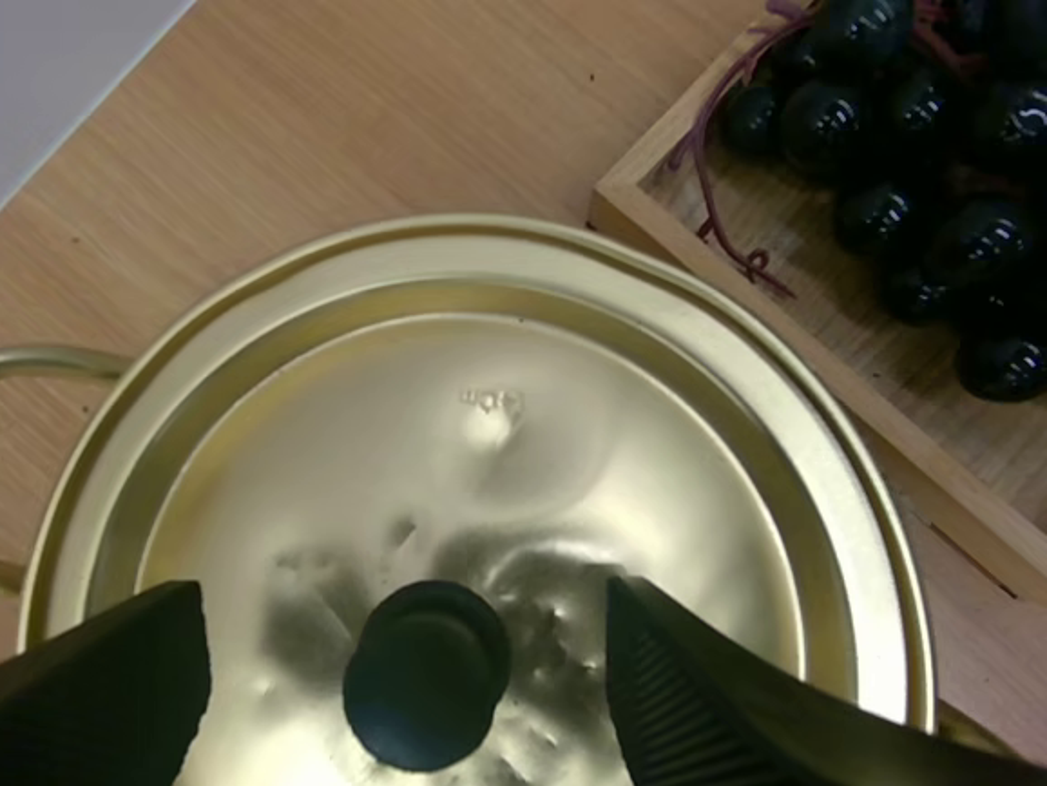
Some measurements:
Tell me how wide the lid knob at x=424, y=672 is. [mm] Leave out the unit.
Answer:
24
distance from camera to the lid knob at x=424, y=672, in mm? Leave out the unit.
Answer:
108
